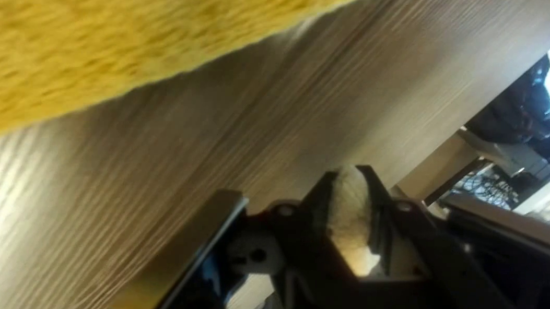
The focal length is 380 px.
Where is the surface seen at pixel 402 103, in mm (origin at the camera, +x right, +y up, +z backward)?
(71, 28, -209)

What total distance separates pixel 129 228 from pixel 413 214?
134 mm

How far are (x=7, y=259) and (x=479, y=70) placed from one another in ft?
0.84

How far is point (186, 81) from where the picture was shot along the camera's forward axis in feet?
0.46

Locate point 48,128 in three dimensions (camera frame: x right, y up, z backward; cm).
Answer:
(-7.6, 0.9, -13.1)

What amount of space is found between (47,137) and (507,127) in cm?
131.5

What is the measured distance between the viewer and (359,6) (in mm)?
148

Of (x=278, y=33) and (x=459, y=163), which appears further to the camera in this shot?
(x=459, y=163)

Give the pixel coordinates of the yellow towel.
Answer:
(106, 40)

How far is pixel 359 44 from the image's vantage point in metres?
0.16

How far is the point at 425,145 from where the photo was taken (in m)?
0.26

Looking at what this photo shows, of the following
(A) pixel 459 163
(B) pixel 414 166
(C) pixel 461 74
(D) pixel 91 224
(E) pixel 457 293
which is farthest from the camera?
(A) pixel 459 163

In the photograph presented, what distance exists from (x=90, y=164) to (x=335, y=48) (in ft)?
0.35

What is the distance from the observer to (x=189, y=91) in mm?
143

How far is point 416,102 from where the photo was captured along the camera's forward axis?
0.21 m

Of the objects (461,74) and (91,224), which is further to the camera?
(461,74)

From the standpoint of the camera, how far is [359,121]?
204mm

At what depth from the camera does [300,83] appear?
6.48 inches
